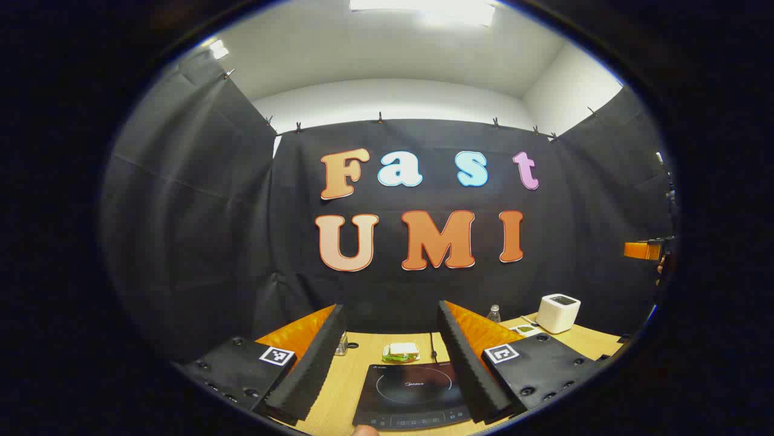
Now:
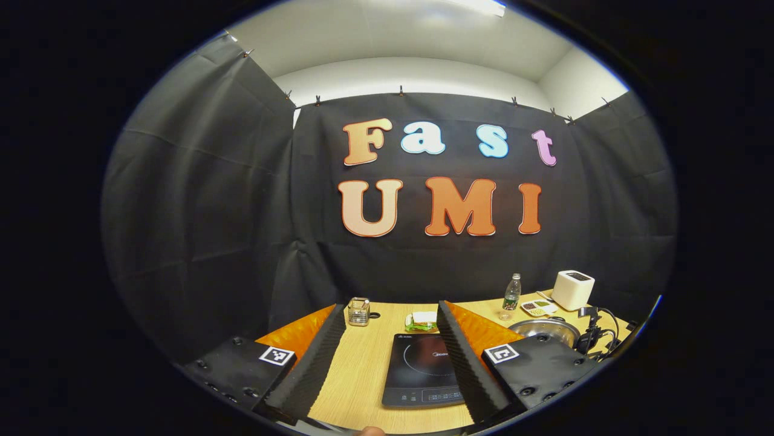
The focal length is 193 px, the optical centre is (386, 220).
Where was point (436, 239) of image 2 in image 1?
[413, 273]
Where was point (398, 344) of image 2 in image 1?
[372, 374]
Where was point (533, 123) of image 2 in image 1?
[514, 145]
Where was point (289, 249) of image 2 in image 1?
[269, 281]
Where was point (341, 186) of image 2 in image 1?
[318, 221]
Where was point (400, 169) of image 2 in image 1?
[376, 203]
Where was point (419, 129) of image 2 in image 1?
[397, 160]
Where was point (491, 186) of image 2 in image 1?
[469, 217]
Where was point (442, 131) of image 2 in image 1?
[420, 160]
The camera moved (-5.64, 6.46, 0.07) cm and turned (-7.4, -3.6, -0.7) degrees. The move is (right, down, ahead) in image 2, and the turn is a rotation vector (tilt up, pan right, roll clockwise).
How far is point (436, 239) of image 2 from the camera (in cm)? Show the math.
In image 1: (413, 273)
Lens distortion: too large to triangulate
Depth by eye ≈ 86.5 cm
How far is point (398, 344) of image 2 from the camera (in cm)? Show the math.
In image 1: (372, 374)
Lens distortion: too large to triangulate
Depth by eye ≈ 46.7 cm
